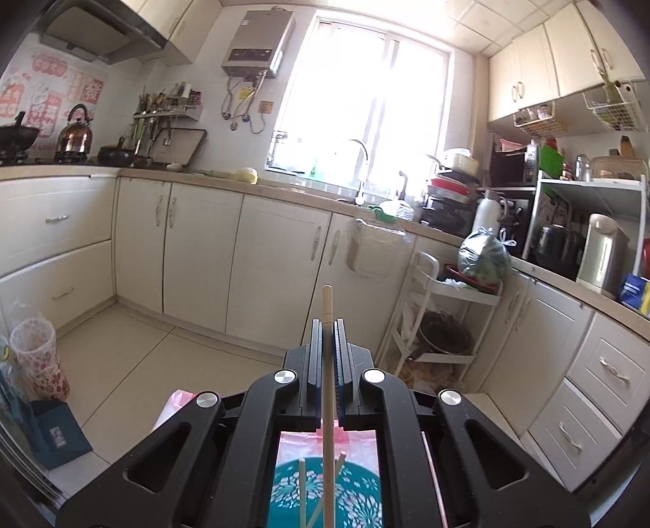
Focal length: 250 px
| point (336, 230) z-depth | 100.5 cm |
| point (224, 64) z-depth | 109.7 cm |
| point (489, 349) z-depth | 82.9 cm |
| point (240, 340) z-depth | 114.5 cm |
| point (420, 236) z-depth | 101.6 cm |
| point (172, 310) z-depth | 109.8 cm |
